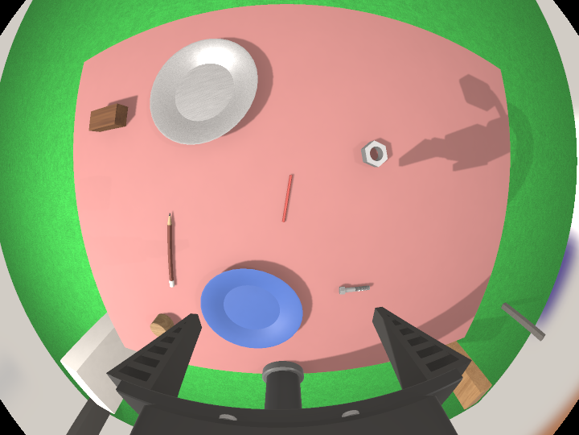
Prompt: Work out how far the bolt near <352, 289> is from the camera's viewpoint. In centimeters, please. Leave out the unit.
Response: 32.0

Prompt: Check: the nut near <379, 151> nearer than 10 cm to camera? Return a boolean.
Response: false

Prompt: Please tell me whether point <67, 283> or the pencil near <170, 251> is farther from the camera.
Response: point <67, 283>

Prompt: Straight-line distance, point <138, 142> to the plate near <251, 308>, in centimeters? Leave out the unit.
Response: 33.1

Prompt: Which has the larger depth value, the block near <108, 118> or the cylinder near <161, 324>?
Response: cylinder

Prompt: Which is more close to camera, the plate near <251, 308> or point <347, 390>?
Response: plate near <251, 308>

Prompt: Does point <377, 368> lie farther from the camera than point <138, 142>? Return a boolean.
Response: true

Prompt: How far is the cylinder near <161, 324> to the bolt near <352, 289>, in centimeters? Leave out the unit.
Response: 35.3

